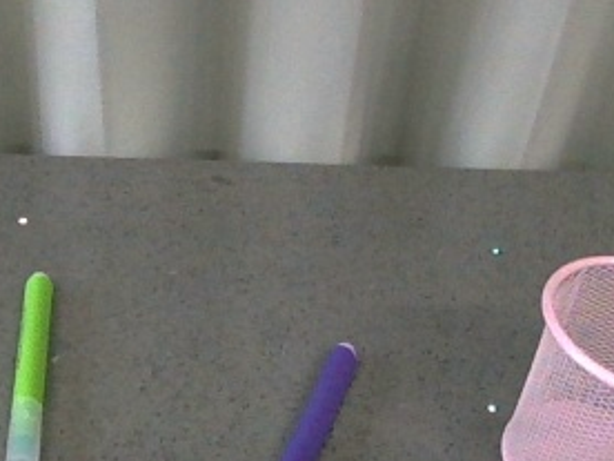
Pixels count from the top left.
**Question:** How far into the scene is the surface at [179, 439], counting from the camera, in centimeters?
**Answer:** 44.4 cm

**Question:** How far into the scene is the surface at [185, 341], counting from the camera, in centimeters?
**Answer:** 49.8 cm

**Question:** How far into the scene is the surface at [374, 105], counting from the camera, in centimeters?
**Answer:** 66.9 cm

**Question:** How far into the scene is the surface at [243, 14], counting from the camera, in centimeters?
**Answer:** 61.3 cm

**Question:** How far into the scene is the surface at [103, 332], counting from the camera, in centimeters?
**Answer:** 49.6 cm

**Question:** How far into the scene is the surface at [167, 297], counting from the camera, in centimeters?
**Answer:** 52.7 cm

